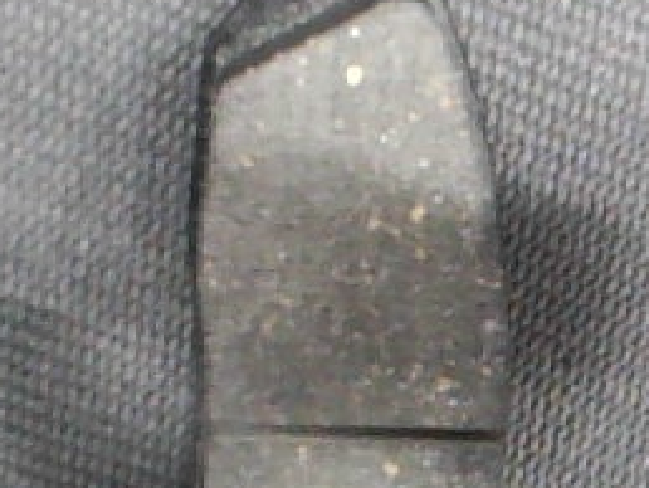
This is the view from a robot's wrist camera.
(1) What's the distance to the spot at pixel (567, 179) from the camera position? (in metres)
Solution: ~0.142 metres.
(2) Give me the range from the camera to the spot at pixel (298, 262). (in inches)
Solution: ~4.8 inches.
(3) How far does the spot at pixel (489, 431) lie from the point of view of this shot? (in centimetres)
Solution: ~13.1 centimetres.
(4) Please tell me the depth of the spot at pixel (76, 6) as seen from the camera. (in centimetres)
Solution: ~13.2 centimetres.
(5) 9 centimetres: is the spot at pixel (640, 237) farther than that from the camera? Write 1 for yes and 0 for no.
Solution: 1
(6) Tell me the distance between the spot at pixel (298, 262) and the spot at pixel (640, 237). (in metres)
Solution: ~0.045 metres.
